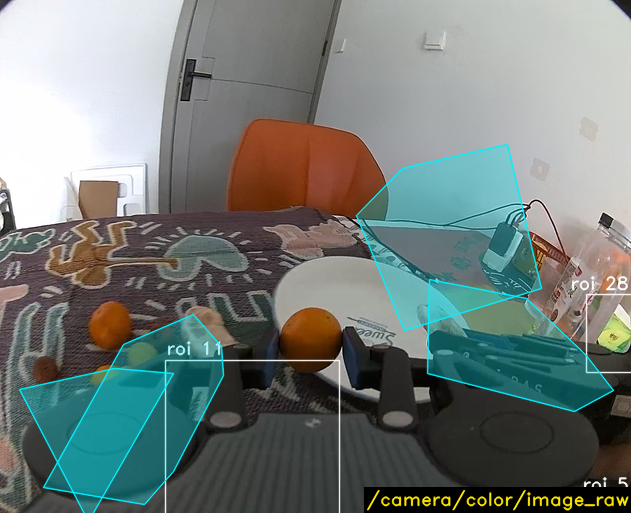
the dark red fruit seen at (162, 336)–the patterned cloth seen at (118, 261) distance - 6.2 inches
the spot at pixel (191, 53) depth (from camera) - 44.6 inches
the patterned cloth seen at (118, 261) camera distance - 12.0 inches
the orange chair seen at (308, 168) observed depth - 31.5 inches
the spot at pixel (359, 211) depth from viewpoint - 33.0 inches
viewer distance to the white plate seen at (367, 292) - 13.5 inches
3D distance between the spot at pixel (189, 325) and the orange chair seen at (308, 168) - 25.9 inches
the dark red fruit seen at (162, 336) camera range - 8.5 inches
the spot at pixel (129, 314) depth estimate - 9.6 inches
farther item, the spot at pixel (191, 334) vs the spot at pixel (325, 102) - the spot at pixel (325, 102)
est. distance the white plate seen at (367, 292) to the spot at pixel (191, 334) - 8.1 inches
